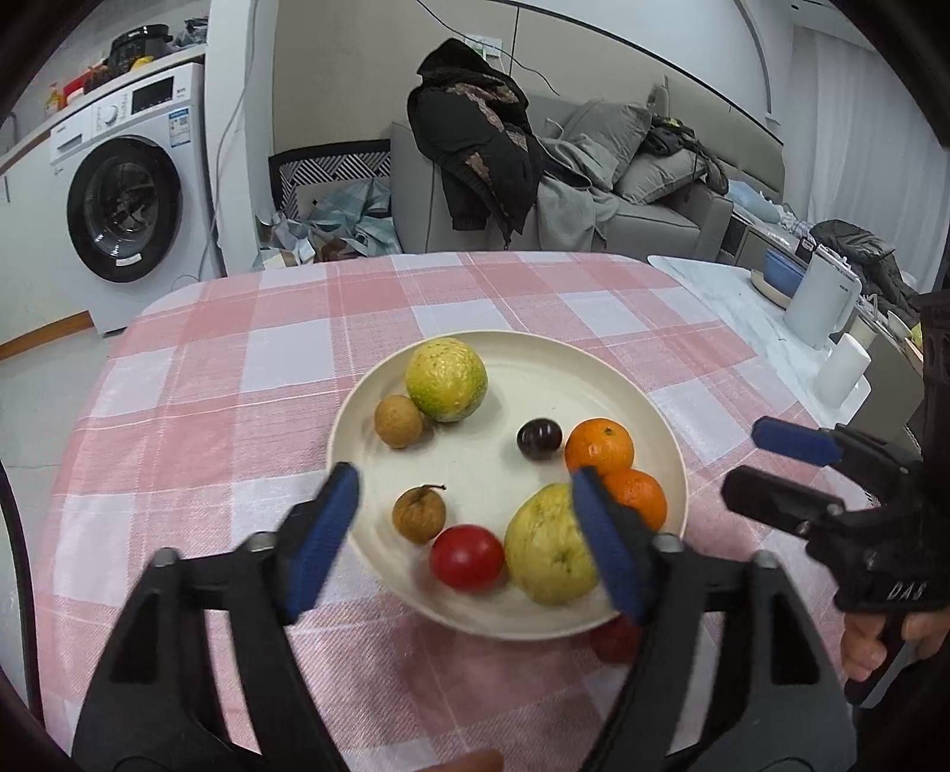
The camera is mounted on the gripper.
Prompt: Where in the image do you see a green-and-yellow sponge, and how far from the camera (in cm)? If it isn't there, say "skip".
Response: skip

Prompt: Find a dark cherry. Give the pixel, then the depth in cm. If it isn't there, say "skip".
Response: <539, 438>, 20.2 cm

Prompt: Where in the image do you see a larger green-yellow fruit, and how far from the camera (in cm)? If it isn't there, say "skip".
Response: <446, 380>, 20.1 cm

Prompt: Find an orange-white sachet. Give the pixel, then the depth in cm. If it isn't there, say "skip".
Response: skip

